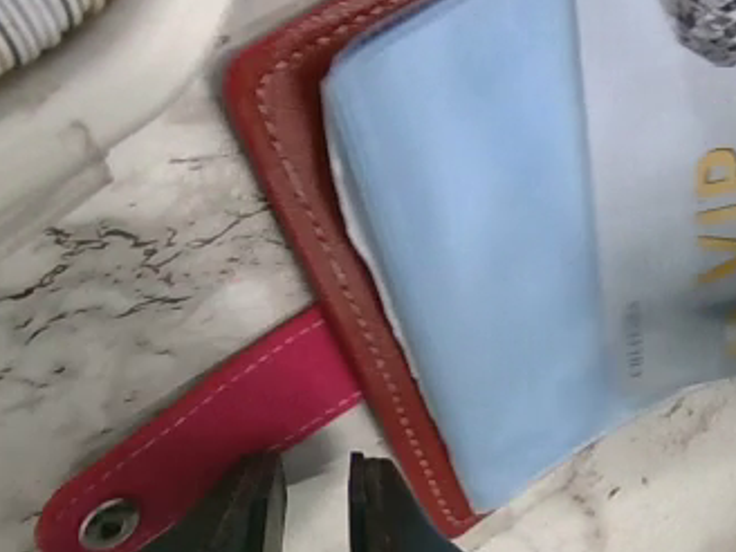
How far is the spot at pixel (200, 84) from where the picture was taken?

0.123m.

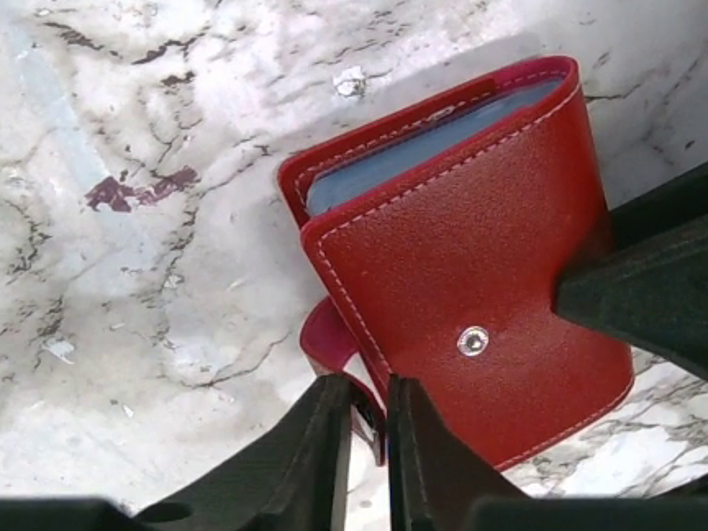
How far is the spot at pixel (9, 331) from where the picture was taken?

0.166m.

